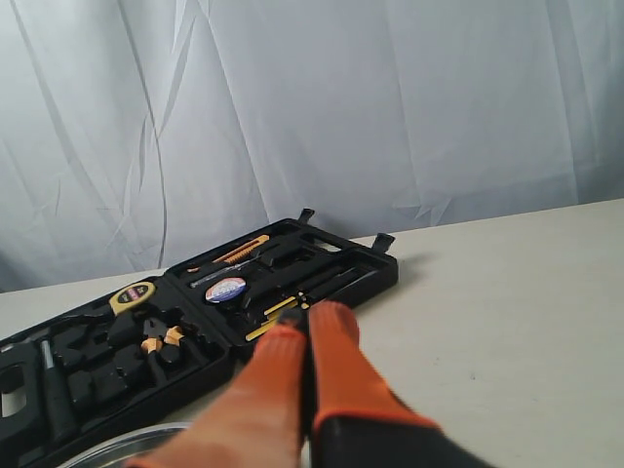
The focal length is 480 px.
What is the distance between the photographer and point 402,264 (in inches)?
23.66

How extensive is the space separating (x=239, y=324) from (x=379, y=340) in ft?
0.504

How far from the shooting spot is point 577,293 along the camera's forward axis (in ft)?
1.555

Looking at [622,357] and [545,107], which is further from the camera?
[545,107]

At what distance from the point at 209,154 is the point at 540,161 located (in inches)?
19.47

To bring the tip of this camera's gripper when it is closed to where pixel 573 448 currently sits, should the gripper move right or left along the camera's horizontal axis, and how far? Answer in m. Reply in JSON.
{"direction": "right", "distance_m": 0.177}

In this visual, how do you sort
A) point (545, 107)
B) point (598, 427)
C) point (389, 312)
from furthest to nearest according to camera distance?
point (545, 107), point (389, 312), point (598, 427)

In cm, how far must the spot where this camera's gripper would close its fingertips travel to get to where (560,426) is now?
30.7

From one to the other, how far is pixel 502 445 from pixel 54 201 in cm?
77.3

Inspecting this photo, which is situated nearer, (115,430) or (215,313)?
(115,430)

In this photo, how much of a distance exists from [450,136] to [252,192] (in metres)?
0.315

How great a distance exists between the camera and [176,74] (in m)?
0.720

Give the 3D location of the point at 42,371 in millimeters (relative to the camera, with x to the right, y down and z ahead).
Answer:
(-279, 164, 504)

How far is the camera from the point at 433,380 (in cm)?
40.7

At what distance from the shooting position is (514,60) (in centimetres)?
65.2

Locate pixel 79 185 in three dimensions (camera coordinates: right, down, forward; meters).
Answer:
(-0.387, -0.047, 0.810)

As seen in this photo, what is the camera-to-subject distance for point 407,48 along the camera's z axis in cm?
66.3

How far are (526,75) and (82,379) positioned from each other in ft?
2.128

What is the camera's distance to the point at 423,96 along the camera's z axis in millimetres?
684

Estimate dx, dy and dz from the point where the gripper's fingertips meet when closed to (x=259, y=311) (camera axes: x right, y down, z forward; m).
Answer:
(-0.056, 0.077, 0.415)

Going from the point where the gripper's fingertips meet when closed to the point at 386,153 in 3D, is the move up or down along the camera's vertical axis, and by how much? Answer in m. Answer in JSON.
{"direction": "up", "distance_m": 0.122}

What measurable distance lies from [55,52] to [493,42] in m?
0.635

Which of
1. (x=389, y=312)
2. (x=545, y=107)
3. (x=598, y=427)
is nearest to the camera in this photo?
(x=598, y=427)

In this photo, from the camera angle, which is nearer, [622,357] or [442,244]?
[622,357]

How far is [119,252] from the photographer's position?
2.778ft

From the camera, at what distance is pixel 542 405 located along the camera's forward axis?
0.362 metres

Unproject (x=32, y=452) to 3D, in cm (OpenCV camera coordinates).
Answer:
(-22.6, 19.4, 39.3)
